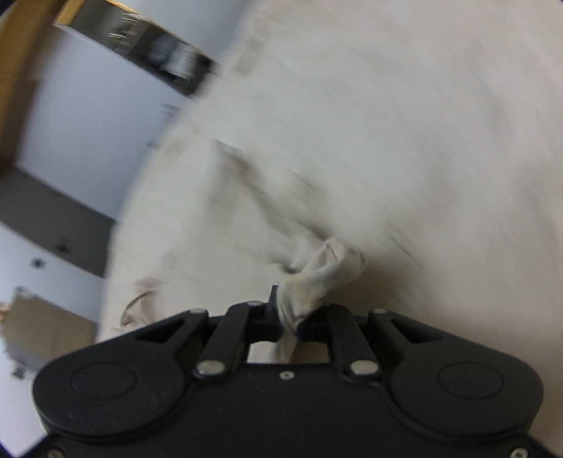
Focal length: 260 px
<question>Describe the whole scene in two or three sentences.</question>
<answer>A black gripper at the bottom of the view is pinching a bunched-up fold of pale, cream-coloured fabric. The fabric spreads across most of the picture, and the view is tilted. At the left is a blurry background with white surfaces and some brown and dark areas.</answer>
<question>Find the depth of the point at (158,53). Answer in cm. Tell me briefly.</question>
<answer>The point at (158,53) sits about 147.6 cm away.</answer>
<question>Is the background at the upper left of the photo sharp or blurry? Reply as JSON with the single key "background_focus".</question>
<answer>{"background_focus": "blurry"}</answer>
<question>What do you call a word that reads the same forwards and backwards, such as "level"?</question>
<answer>A word that reads the same in both directions is called a palindrome.</answer>
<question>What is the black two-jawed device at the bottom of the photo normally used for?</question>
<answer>It is used for grasping and holding objects.</answer>
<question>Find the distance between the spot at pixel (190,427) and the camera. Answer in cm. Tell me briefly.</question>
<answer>I'd say 3.8 cm.</answer>
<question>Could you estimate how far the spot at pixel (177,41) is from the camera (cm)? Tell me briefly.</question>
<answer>The spot at pixel (177,41) sits about 144.9 cm away.</answer>
